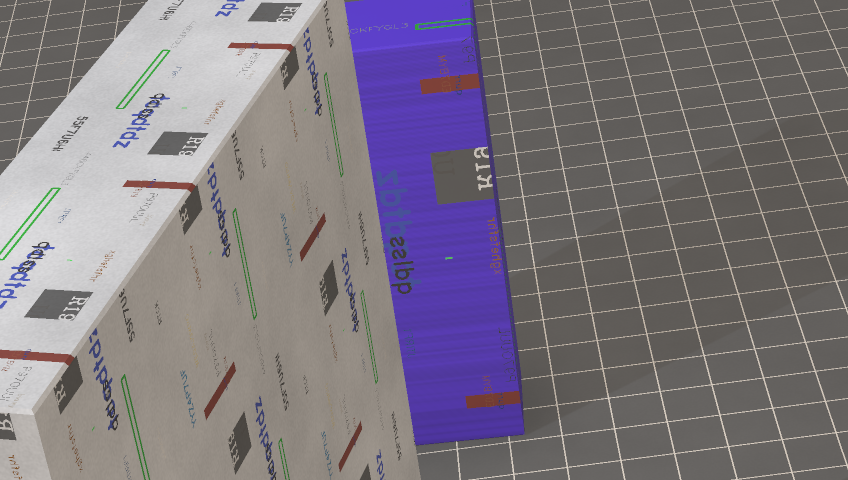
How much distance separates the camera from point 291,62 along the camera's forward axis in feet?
1.908

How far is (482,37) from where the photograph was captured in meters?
1.178

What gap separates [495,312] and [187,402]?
1.095 feet

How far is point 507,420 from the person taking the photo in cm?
87.8

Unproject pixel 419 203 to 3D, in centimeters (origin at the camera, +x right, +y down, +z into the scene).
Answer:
(-0.2, -1.3, 82.7)

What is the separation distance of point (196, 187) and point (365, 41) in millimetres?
280

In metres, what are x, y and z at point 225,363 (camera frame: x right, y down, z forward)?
(-0.048, 0.030, 0.549)

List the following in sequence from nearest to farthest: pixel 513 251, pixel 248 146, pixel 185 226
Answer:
1. pixel 185 226
2. pixel 248 146
3. pixel 513 251

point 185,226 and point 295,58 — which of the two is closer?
point 185,226

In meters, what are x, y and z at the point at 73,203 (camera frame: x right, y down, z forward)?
(-0.081, -0.008, 0.526)

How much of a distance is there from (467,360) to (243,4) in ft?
0.939

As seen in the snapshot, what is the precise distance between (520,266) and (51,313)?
51.4 centimetres

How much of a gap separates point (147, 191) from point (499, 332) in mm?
346

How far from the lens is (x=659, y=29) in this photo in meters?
1.160

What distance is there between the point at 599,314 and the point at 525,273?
48 millimetres

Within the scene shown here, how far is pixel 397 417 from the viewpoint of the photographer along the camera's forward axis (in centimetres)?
67.7

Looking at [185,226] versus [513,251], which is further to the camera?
[513,251]

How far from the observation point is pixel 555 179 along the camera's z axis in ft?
3.429

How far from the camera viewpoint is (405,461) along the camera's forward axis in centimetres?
68.6

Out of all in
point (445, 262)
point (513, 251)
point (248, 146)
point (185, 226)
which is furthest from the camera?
point (513, 251)

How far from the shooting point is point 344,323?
0.629 metres

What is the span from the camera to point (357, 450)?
2.112ft

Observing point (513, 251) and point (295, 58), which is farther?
point (513, 251)
